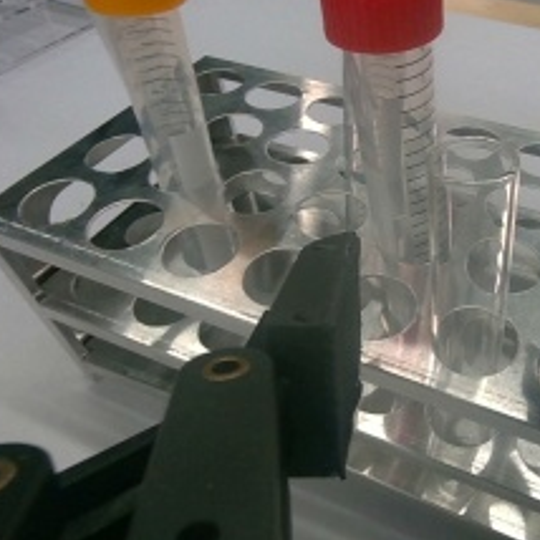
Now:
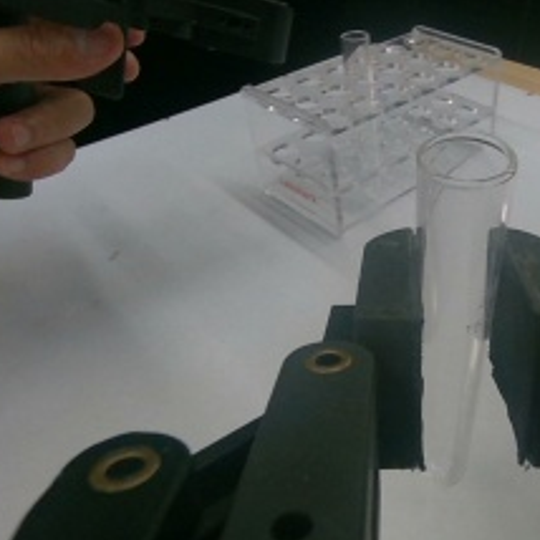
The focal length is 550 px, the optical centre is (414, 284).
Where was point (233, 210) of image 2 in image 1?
out of view
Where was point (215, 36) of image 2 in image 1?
out of view
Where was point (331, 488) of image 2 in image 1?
on the gripper
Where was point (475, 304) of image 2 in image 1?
moved
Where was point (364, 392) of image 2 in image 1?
on the gripper
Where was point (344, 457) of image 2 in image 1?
on the gripper
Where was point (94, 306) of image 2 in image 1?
out of view
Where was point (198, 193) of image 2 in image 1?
out of view
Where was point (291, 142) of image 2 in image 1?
out of view
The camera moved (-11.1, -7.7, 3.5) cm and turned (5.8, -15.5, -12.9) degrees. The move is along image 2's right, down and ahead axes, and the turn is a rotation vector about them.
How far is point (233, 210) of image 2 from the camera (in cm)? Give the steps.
In image 1: out of view, so can't triangulate
Depth by eye ≈ 35.8 cm
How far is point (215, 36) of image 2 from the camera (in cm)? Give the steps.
In image 1: out of view, so can't triangulate
Depth by eye ≈ 21.8 cm
